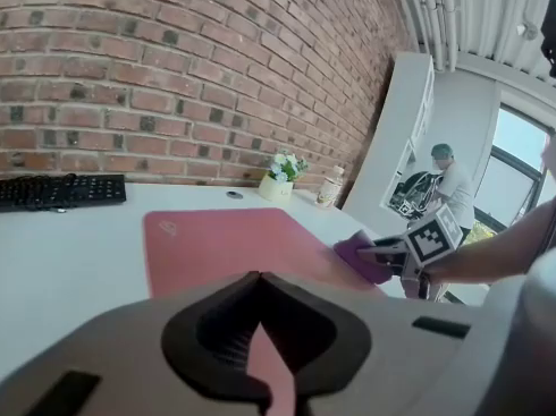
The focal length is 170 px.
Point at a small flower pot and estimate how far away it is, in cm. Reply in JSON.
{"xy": [277, 193], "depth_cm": 59.6}
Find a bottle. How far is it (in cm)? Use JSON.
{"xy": [327, 194], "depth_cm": 65.6}
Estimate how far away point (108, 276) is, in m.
0.175
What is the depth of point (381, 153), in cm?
105.6
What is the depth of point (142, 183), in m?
0.446
